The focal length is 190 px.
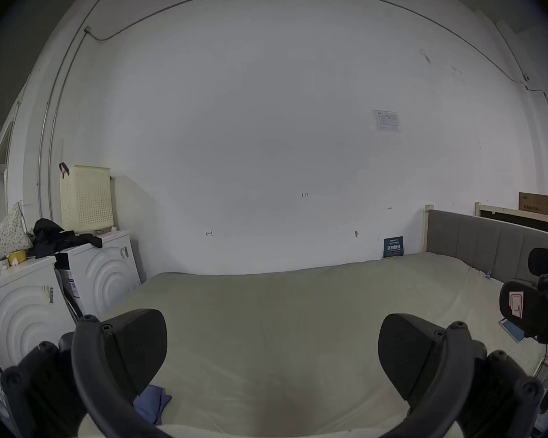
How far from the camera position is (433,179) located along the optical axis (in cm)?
113.6

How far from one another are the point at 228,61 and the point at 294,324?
64.39 inches

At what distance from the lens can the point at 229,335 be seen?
574 millimetres

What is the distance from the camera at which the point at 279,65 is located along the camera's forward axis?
106.6 centimetres

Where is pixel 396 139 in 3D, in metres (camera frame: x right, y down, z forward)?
(0.874, -0.572, 1.116)

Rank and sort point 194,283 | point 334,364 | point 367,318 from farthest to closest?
point 194,283
point 367,318
point 334,364

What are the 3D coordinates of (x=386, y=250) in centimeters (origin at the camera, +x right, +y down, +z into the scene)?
(80.2, 21.8, 120.4)

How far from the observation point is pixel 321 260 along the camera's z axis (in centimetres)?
121.3

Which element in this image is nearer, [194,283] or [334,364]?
[334,364]

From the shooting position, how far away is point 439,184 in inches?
44.78

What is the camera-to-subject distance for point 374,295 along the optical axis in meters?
0.729

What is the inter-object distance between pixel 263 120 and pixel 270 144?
17.0 cm

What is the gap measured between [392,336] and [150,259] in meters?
1.557

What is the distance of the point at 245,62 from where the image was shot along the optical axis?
1.064 meters

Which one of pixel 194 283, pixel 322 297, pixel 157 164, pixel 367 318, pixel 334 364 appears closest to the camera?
pixel 334 364

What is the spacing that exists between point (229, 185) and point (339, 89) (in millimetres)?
1008

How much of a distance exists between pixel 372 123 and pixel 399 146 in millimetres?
259

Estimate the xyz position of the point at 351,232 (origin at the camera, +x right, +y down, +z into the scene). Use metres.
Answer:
(0.510, 0.090, 1.195)

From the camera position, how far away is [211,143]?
1.142m

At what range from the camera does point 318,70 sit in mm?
1066

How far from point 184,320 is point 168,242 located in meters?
0.727

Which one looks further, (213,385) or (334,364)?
(334,364)

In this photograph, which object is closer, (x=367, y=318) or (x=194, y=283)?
(x=367, y=318)
